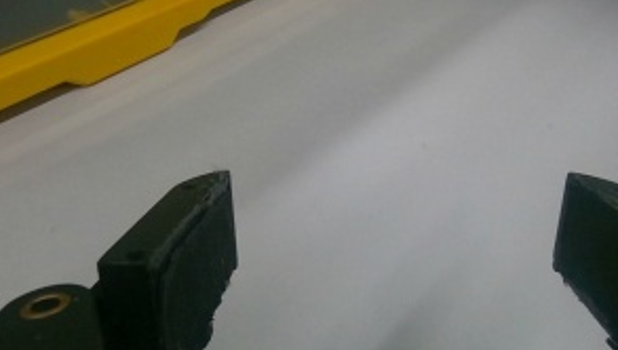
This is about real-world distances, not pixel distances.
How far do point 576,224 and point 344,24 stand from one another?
0.228 meters

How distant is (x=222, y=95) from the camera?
24.7 cm

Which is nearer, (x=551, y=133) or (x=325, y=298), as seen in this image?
(x=325, y=298)

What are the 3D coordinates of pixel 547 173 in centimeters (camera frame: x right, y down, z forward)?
(11.7, 0.0, 21.3)

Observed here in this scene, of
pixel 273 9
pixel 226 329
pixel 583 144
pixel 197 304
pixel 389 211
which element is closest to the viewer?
pixel 197 304

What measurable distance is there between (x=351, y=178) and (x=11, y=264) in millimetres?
140

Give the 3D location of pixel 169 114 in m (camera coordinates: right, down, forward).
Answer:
(-0.069, -0.030, 0.239)

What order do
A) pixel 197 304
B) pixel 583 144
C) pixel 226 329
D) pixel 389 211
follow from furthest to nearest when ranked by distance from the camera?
pixel 583 144 > pixel 389 211 > pixel 226 329 > pixel 197 304

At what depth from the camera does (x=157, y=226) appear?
0.076m

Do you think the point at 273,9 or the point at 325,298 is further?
the point at 273,9

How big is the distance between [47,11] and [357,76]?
16.5cm

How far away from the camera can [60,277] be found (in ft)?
0.609

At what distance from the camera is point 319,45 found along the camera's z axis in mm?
275

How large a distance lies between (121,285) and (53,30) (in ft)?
0.719

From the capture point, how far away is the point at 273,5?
30.0cm

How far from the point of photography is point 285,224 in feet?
0.650

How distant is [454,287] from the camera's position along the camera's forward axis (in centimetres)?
17.9

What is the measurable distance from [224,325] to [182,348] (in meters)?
0.104

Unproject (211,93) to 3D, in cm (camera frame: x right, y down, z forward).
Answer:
(-5.0, -4.3, 24.9)

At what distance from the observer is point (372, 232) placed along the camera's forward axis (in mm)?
195

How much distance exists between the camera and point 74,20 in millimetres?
246

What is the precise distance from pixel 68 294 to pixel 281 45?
0.228 meters

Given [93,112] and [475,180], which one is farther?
[93,112]
